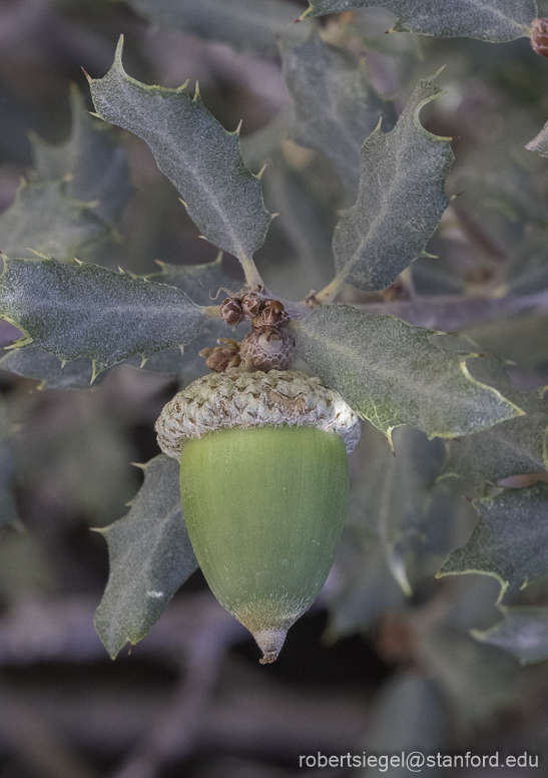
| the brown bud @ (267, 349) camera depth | 8.6 cm |
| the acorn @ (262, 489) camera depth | 8.0 cm |
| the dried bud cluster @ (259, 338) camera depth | 8.6 cm |
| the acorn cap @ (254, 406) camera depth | 8.1 cm |
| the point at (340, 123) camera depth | 11.1 cm |
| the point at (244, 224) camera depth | 8.8 cm |
